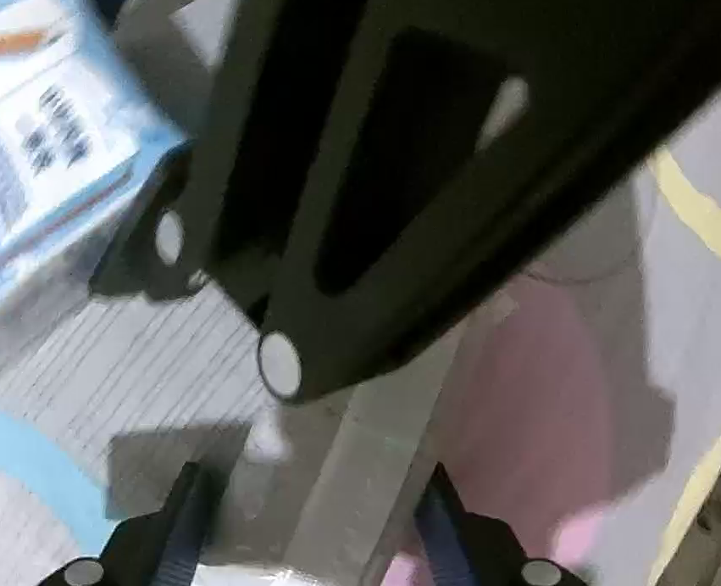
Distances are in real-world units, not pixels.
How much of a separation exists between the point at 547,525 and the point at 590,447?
0.074 feet

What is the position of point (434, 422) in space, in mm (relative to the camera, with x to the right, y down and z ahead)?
(14, 25, 97)

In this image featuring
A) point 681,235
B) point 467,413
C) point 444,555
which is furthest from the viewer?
point 681,235

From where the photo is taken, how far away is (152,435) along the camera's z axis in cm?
10.5

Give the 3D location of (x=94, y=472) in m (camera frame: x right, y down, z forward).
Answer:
(-0.059, 0.040, 0.100)

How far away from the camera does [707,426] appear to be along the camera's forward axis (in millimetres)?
131

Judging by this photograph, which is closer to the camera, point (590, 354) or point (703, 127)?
point (590, 354)

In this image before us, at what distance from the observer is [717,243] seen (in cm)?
14.2

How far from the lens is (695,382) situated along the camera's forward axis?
0.432 ft

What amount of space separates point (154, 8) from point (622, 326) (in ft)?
0.510

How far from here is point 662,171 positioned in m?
0.141

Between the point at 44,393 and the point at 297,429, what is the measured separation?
0.197 ft

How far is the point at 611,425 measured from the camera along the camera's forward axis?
0.123m

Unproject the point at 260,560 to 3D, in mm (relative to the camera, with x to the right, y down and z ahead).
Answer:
(-20, 54, 94)

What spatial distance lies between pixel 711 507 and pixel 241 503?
0.145m

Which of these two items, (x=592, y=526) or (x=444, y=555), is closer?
(x=444, y=555)

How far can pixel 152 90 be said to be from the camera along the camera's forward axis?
119 mm

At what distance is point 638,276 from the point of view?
0.132 m

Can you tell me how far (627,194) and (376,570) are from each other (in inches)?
4.72

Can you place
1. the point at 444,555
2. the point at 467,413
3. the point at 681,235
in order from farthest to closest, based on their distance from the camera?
the point at 681,235
the point at 467,413
the point at 444,555

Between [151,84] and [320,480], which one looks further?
[151,84]

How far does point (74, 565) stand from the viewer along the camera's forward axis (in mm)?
66

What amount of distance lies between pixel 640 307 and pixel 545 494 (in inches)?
2.28
